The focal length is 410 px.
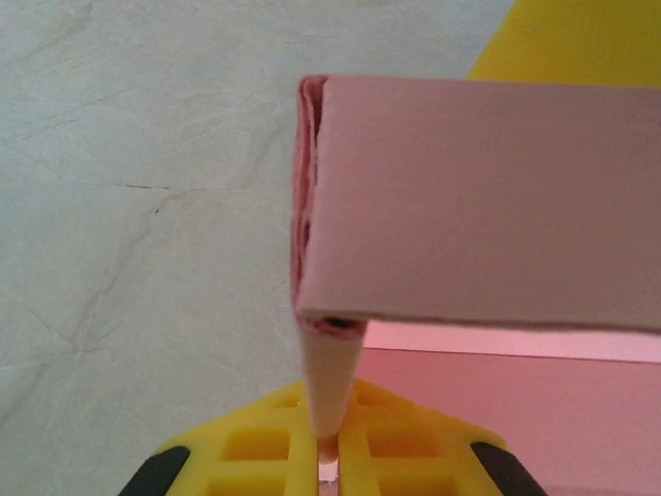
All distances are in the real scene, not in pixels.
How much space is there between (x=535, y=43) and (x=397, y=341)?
0.094 meters

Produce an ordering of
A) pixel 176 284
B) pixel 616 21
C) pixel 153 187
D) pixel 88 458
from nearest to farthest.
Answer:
1. pixel 616 21
2. pixel 88 458
3. pixel 176 284
4. pixel 153 187

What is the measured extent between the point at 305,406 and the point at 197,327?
2.94 inches

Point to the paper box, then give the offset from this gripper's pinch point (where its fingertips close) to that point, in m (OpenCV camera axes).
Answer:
(485, 207), offset (0.017, -0.040, -0.047)

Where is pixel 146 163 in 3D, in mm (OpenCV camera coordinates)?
(-77, -37, 173)

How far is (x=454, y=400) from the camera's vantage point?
0.428ft

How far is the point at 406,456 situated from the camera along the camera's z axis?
6.9cm

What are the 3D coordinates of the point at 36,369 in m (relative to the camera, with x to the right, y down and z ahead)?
(-0.092, 0.038, 0.128)

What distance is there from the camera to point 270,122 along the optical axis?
0.192 meters

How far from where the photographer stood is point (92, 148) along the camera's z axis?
6.90 inches

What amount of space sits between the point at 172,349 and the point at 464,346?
0.098m

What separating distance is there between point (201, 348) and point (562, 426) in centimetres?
11.9

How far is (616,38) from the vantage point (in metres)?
0.067

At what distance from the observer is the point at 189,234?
0.516 ft

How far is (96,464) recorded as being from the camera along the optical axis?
0.380 feet

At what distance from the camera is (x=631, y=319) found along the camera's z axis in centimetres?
3.9

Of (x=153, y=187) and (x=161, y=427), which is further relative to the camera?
(x=153, y=187)
